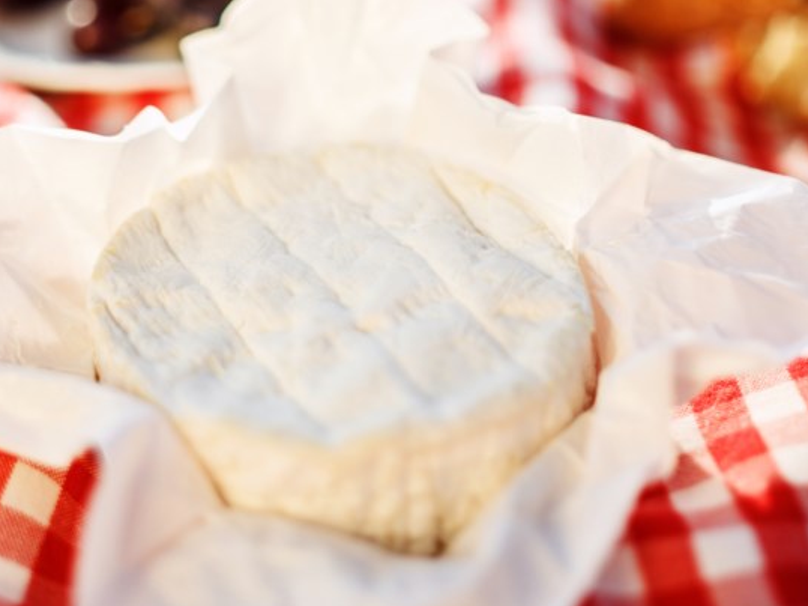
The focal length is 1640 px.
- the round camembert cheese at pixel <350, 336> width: 11.7 centimetres.
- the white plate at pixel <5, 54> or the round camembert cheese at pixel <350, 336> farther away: The white plate.
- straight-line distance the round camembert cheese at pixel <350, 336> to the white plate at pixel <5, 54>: 19.0 centimetres.
